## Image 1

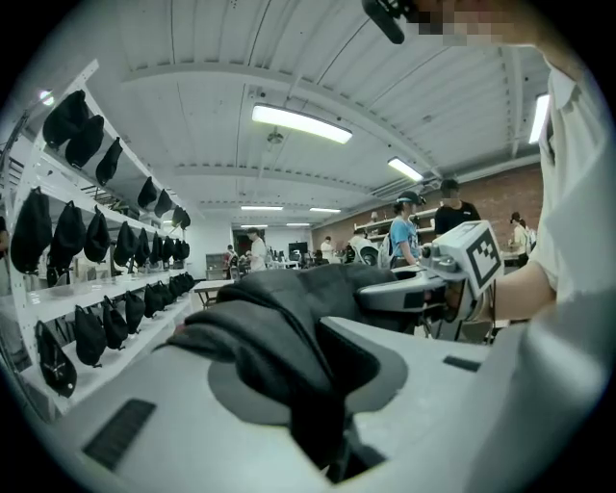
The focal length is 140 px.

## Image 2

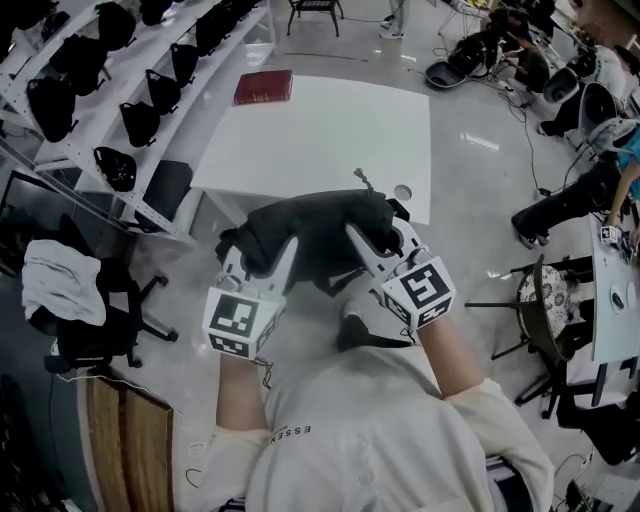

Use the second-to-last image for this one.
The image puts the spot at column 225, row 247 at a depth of 4.8 metres.
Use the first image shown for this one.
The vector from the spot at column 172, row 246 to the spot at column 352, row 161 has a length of 3.4 metres.
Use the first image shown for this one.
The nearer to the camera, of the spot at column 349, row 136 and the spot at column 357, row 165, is the spot at column 349, row 136.
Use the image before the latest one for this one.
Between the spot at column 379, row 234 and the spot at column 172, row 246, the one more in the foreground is the spot at column 172, row 246.
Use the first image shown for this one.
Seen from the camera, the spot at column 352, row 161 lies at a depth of 2.8 metres.
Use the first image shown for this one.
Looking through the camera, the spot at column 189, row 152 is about 1.8 metres away.
